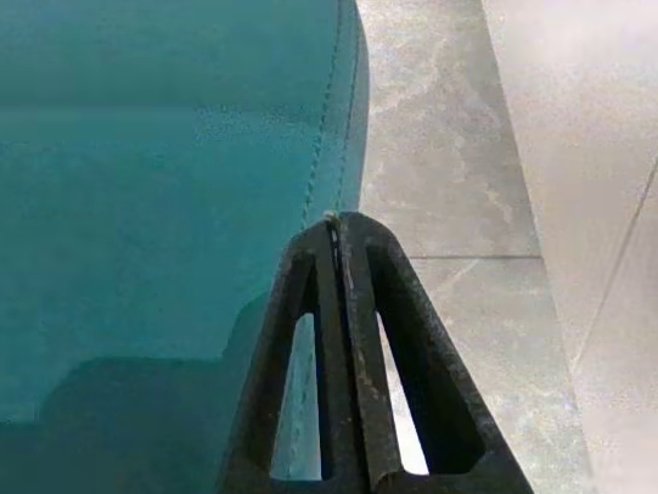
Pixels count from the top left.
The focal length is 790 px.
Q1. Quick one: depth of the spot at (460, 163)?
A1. In camera coordinates, the spot at (460, 163) has a depth of 1123 mm.

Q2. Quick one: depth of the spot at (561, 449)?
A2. In camera coordinates, the spot at (561, 449) has a depth of 816 mm.

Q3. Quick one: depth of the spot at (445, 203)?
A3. In camera coordinates, the spot at (445, 203) has a depth of 1070 mm.

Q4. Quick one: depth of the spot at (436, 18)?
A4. In camera coordinates, the spot at (436, 18) has a depth of 1361 mm.

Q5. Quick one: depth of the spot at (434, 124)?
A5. In camera coordinates, the spot at (434, 124) has a depth of 1186 mm.

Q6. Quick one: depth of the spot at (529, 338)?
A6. In camera coordinates, the spot at (529, 338) has a depth of 913 mm.

